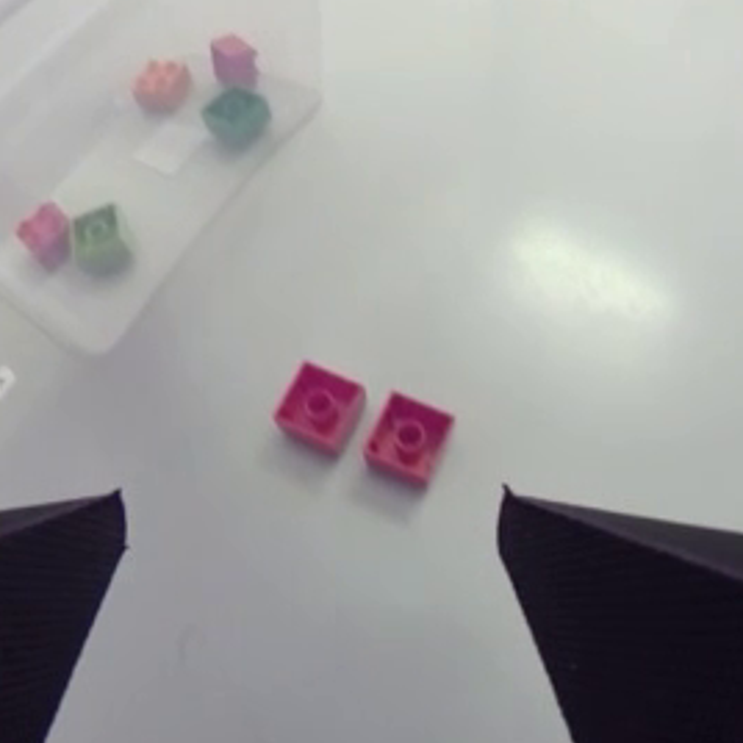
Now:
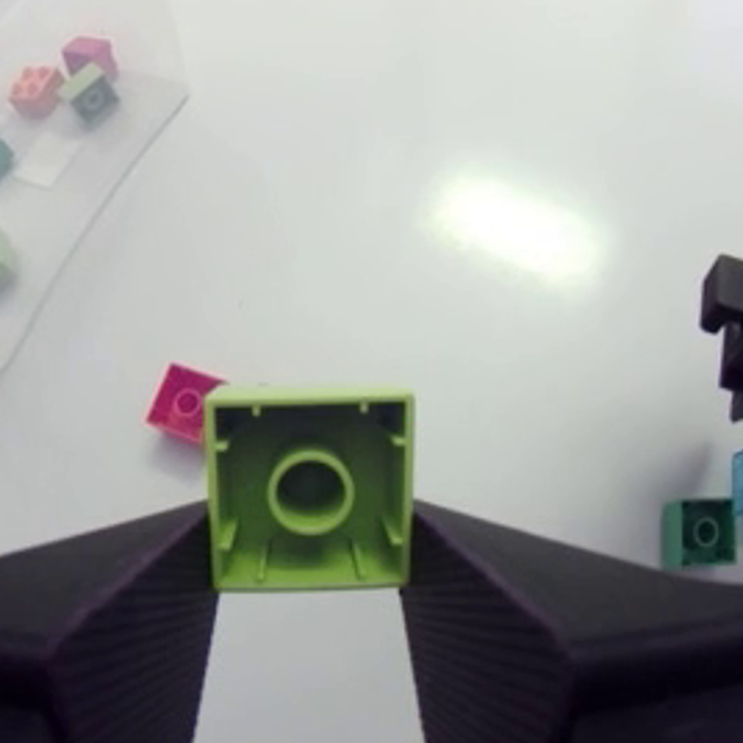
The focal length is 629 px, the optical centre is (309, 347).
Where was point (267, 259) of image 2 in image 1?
[392, 272]
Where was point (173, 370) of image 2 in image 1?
[306, 368]
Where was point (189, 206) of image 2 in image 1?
[314, 213]
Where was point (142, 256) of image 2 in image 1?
[263, 257]
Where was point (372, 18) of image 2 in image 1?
[497, 53]
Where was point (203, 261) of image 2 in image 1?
[327, 268]
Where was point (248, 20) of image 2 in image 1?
[375, 43]
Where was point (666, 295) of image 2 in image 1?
out of view
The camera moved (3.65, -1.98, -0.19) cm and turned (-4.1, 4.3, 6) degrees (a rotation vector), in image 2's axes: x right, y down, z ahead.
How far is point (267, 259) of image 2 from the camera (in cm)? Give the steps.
In image 1: (392, 272)
Lens distortion: small
Without the rotation = (392, 272) rotated by (4.1, -4.3, -6) degrees = (334, 221)
Shift in x = 334 − 267 = 67 px
Pixels from centre = 334 − 309 = 25 px
Depth = (focal length × move right − pixels from centre × move ahead) ÷ shift = (629 × 3.65 − 25 × (-0.19)) ÷ 67 = (2295.85 − (-4.75)) ÷ 67 = 2300.6 ÷ 67 = 34.3 cm
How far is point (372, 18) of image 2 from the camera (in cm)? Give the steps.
In image 1: (497, 53)
Lens distortion: too large to triangulate
Depth ≈ 39.5 cm
